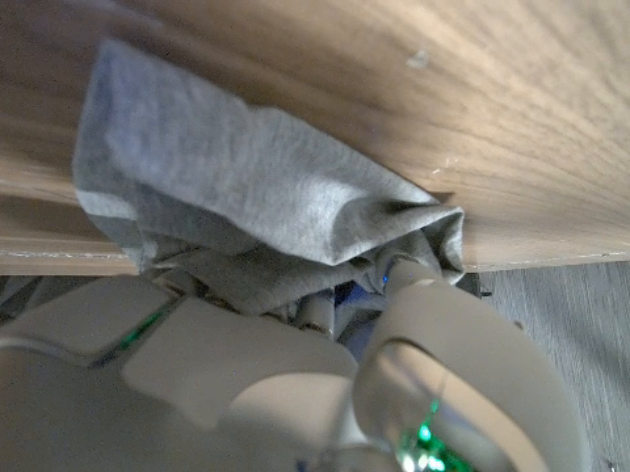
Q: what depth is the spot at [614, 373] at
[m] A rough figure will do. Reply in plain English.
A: It's roughly 1.6 meters from the lens.
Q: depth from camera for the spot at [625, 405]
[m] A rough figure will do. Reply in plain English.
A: That's 1.6 meters.
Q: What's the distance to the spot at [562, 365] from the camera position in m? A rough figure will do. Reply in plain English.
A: The spot at [562, 365] sits about 1.8 meters away.
